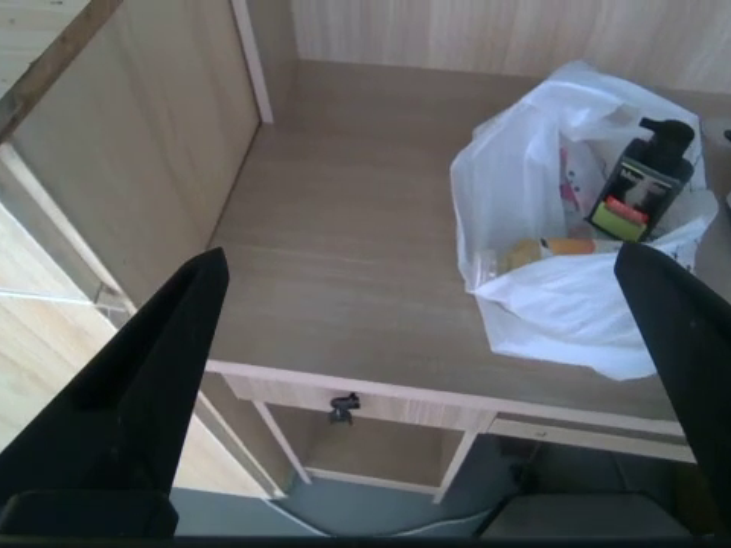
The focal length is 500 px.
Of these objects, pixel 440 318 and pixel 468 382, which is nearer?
pixel 468 382

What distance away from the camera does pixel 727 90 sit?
2.146 feet

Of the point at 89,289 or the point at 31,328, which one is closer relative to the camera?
the point at 89,289

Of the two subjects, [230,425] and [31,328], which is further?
[230,425]

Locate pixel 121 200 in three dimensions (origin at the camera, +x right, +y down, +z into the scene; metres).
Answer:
(-0.176, -0.053, 0.370)

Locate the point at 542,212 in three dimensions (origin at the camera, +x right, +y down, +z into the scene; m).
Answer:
(0.184, -0.064, 0.532)

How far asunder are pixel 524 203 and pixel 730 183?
9.78 inches

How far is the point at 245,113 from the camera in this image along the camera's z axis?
0.588 meters

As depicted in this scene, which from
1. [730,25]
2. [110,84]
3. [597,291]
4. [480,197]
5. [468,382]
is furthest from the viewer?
[730,25]

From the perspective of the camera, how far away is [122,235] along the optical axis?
1.236 ft

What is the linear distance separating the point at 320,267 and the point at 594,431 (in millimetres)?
324

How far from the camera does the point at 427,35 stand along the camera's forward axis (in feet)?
2.158

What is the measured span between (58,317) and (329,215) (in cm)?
26.9

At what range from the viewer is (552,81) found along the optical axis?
484mm

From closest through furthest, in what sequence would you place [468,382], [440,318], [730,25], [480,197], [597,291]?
[597,291] → [468,382] → [440,318] → [480,197] → [730,25]

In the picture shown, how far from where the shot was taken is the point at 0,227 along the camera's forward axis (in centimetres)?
30.0

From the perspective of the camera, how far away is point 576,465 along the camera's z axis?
104.1cm

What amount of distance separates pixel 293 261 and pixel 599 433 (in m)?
0.357

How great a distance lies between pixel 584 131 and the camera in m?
0.549

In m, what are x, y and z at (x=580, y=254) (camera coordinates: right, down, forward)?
(0.173, -0.015, 0.410)

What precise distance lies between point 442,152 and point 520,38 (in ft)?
0.613

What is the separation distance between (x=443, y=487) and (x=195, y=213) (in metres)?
0.648

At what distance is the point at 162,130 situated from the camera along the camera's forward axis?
16.38 inches
